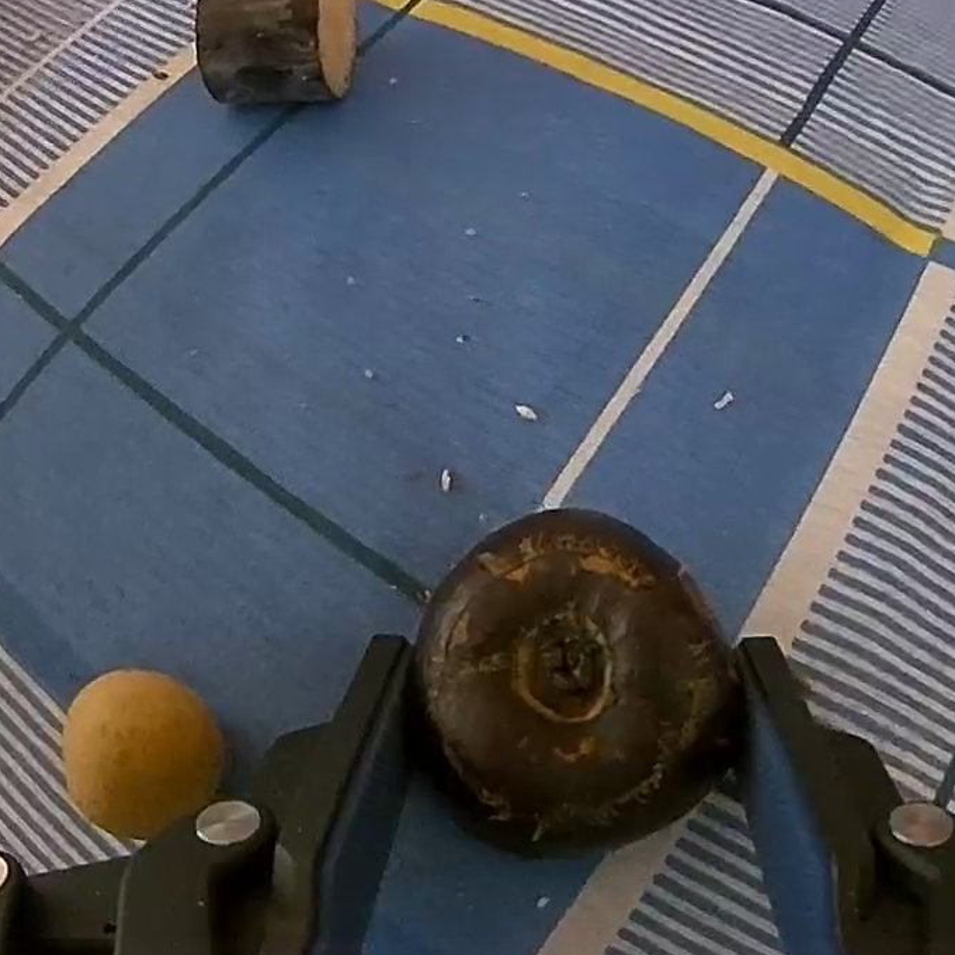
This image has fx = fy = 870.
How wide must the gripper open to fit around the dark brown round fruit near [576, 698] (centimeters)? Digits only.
3.9

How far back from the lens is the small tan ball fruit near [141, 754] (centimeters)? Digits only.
9.8

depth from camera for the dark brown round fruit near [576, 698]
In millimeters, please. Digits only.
102

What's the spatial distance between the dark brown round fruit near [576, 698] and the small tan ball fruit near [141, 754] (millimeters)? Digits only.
59

